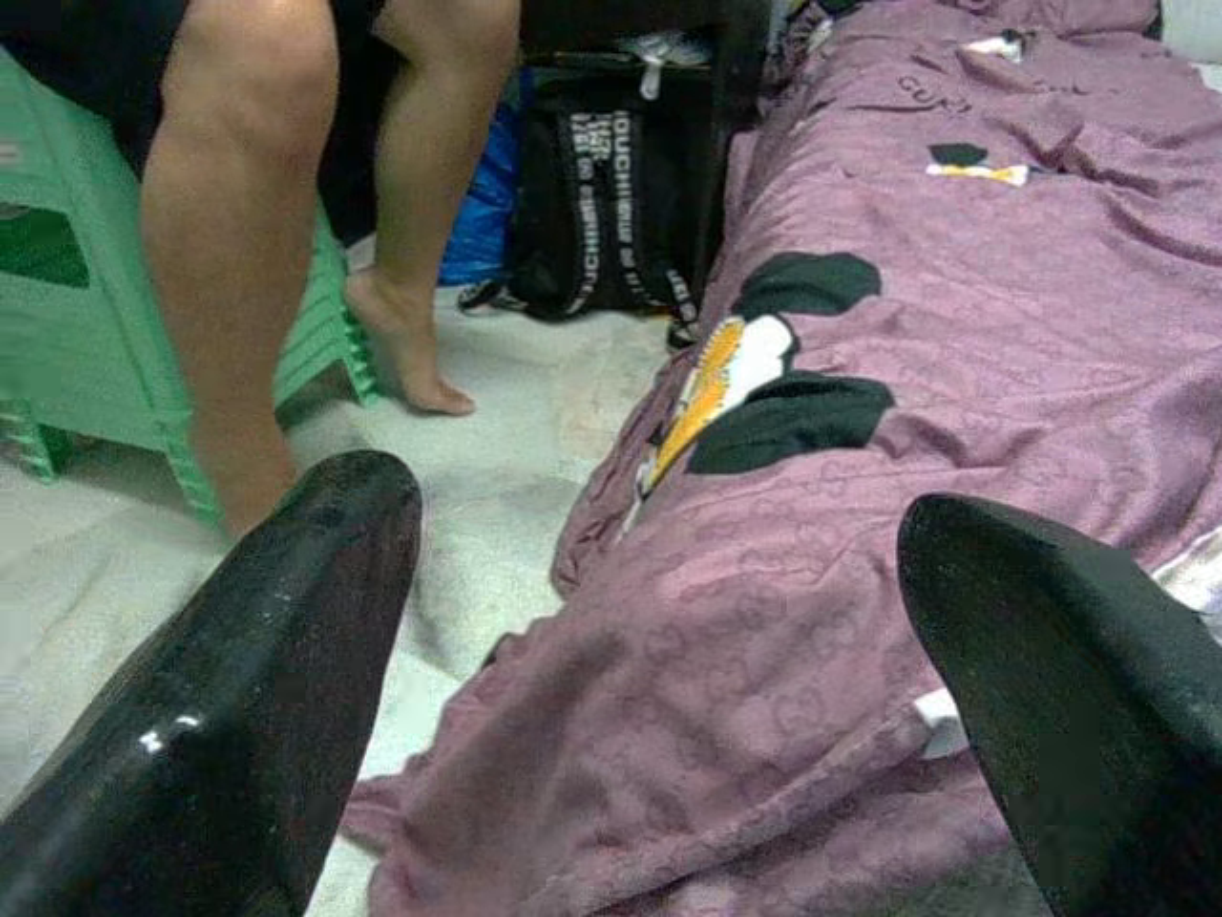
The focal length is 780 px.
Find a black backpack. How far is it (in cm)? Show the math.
Location: (608, 211)
Edge pixels: (579, 313), (622, 80)
Size in the image = sqrt((622 - 579)^2 + (313 - 80)^2) = 237 px
Actual size ≈ 35.3 cm
Distance = focal length * actual size / size in the image = 780 * 35.3 / 237 = 116.2 cm
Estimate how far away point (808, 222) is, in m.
0.580
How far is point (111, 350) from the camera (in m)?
0.798
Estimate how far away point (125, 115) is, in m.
0.587
